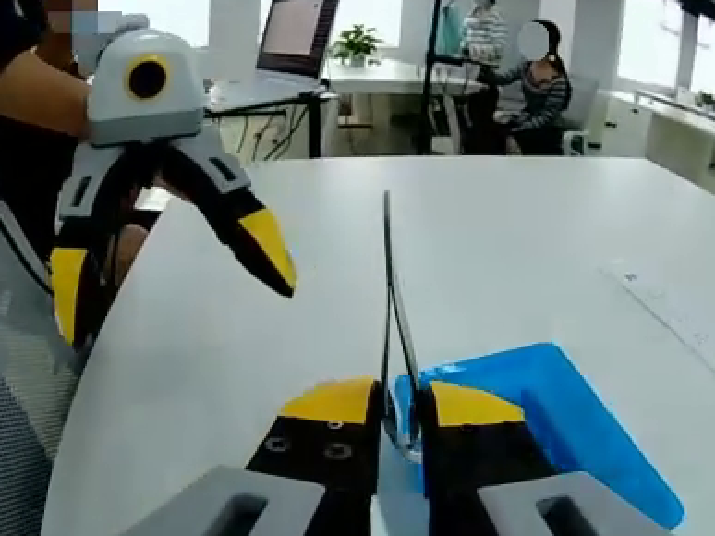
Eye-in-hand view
> Is the point at column 490, row 298 more than 0.19 metres from where the picture was taken? (Y/N)
Y
> what is distance between the point at column 390, row 4 and the point at column 630, row 82
Roughly is fine.
3.3 metres
> Which is more close to camera, the point at column 708, row 137 or the point at column 390, row 4?
the point at column 708, row 137
> What's the camera's distance to the point at column 643, row 37? Roughly is fine.
3.4 metres
> Work out how far the point at column 630, row 82 is from the camera's viewpoint. Roughly is fine.
3.7 metres
> What's the distance to the point at column 678, row 154 from the camera position? Roughly is fine.
2.2 metres
> Along the viewing direction, how far away is the point at column 180, row 257? Roughly is fine.
0.4 metres
